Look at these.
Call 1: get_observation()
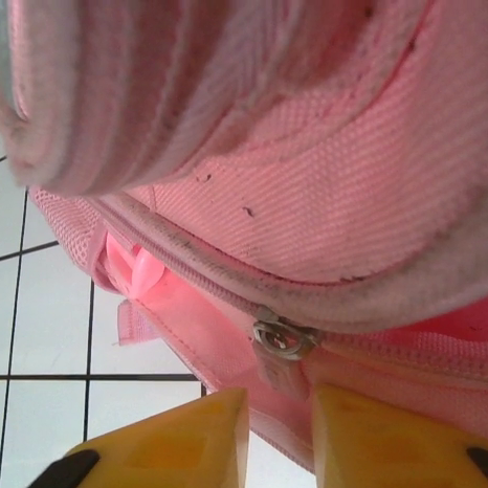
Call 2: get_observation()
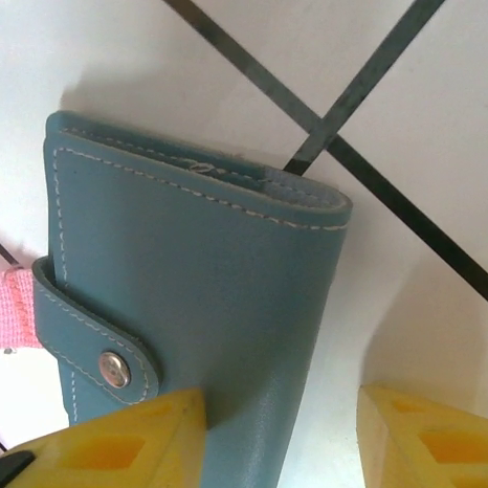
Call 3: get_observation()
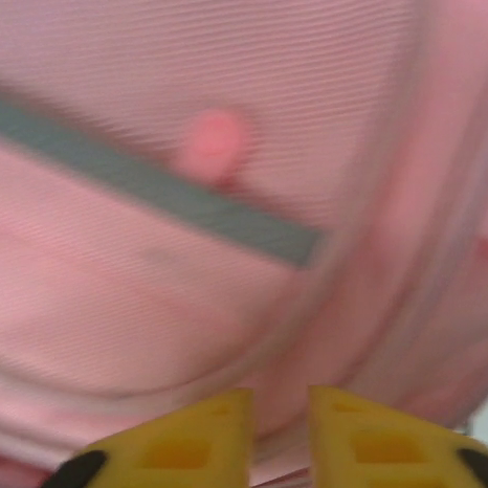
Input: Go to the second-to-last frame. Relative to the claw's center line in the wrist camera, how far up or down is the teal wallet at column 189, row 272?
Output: Up by 33 mm
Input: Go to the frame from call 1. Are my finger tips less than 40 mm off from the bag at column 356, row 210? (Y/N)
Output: N
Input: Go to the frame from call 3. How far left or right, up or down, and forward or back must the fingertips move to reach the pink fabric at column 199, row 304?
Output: Left by 18 mm, up by 22 mm, forward by 9 mm
